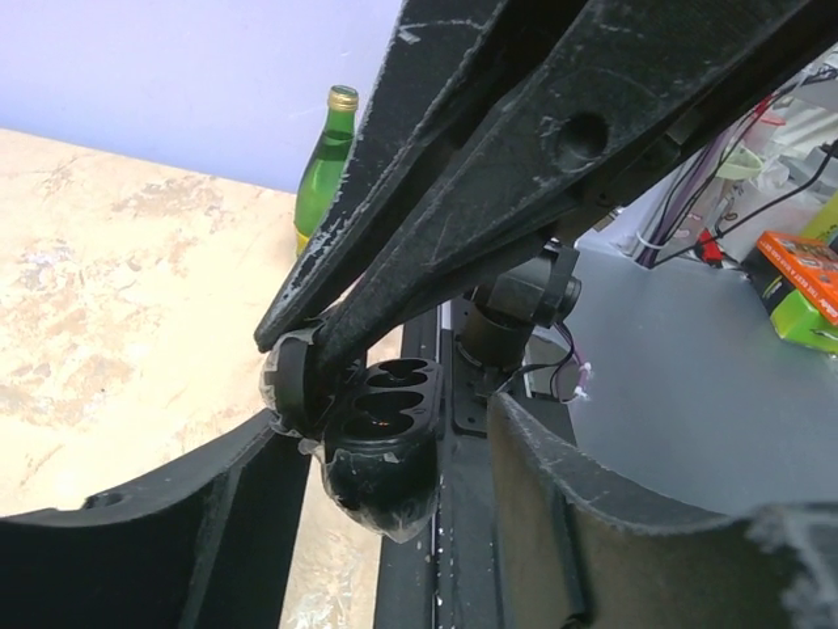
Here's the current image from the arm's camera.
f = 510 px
Q1. tool tip to the green bottle seen at (x=324, y=171), distance please
Round it.
A1. 16in

